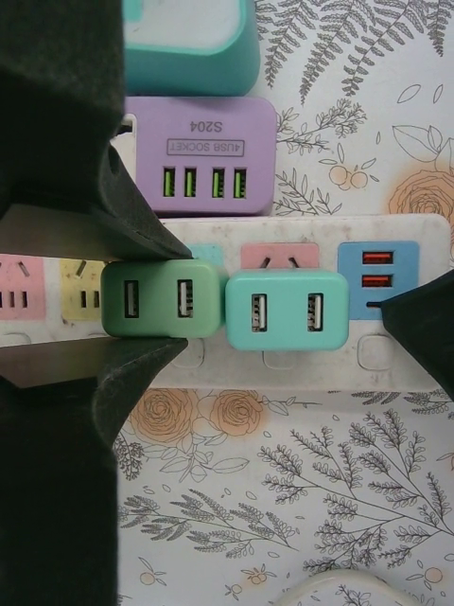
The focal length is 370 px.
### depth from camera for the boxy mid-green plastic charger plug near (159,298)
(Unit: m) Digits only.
0.122

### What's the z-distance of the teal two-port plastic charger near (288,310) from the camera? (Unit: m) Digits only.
0.119

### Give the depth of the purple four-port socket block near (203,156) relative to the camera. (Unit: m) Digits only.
0.161

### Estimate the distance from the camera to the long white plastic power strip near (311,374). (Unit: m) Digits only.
0.166

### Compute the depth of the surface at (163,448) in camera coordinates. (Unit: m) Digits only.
0.208

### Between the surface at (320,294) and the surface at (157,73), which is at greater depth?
surface at (157,73)

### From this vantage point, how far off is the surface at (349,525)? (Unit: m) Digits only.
0.203

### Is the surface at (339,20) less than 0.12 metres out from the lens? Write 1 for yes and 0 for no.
0

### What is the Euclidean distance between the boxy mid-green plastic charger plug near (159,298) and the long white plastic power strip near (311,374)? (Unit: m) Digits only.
0.081

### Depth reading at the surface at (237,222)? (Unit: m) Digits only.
0.162

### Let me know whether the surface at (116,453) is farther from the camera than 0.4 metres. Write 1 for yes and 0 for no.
0

